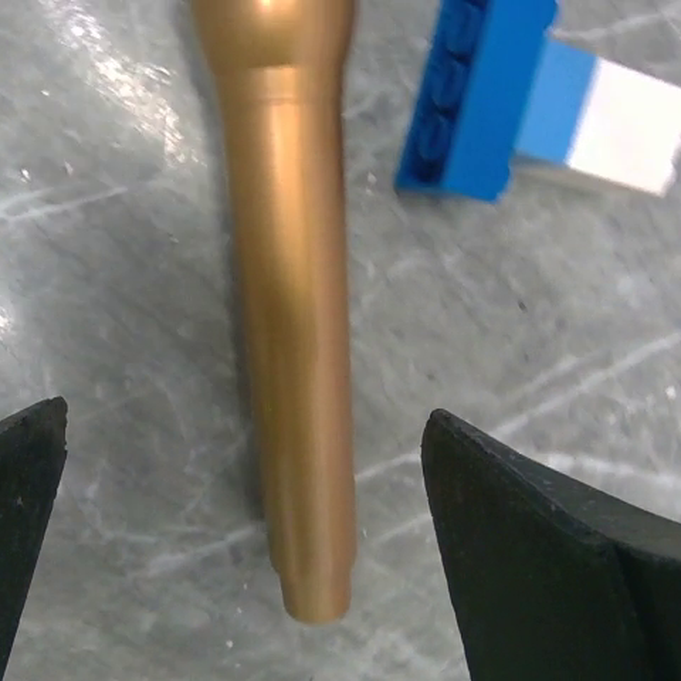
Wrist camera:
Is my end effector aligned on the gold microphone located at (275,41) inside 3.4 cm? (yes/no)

no

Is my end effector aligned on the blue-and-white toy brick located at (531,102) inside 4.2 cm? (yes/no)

no

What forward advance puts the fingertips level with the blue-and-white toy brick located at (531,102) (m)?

0.086 m

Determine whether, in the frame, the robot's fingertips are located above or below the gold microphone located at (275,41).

below

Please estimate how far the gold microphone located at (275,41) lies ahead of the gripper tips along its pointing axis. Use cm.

7.0 cm

